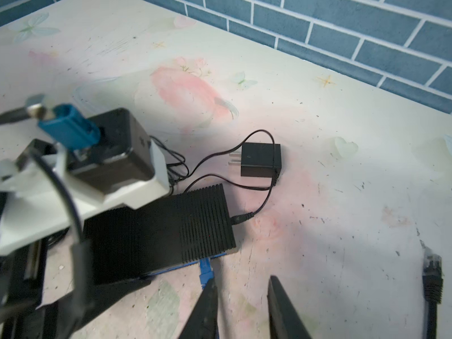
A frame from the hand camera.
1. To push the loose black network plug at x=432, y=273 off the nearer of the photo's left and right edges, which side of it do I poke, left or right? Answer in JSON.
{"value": "left"}
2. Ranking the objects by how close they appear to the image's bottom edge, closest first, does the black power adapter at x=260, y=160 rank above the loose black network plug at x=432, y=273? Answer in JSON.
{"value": "no"}
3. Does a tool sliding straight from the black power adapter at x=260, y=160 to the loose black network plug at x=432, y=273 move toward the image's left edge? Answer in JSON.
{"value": "no"}
